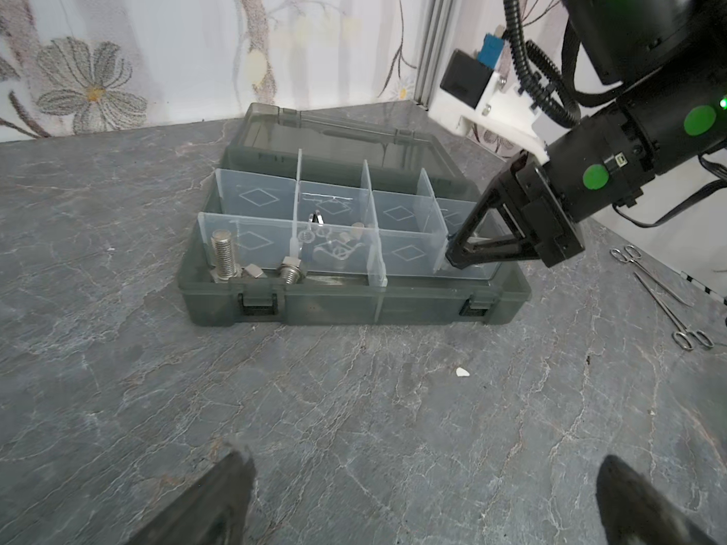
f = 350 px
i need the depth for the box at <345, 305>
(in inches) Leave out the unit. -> 11
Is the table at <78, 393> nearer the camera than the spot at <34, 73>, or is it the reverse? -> table at <78, 393>
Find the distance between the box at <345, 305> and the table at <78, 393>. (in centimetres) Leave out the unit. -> 17
